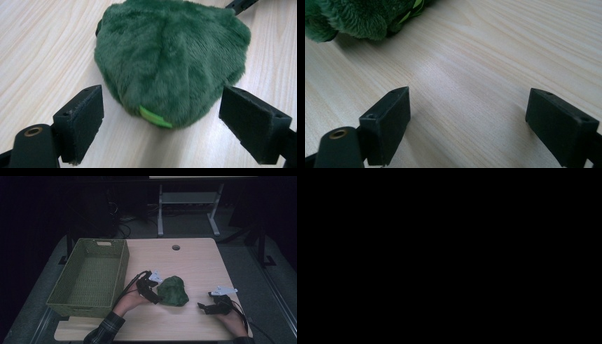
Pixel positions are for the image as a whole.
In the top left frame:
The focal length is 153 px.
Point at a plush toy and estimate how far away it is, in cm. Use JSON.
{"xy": [171, 59], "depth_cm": 12.4}
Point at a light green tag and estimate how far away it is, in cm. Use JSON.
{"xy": [154, 116], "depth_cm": 12.5}
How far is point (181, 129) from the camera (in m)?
0.162
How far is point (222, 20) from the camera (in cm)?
14.2
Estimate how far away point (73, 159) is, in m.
0.069
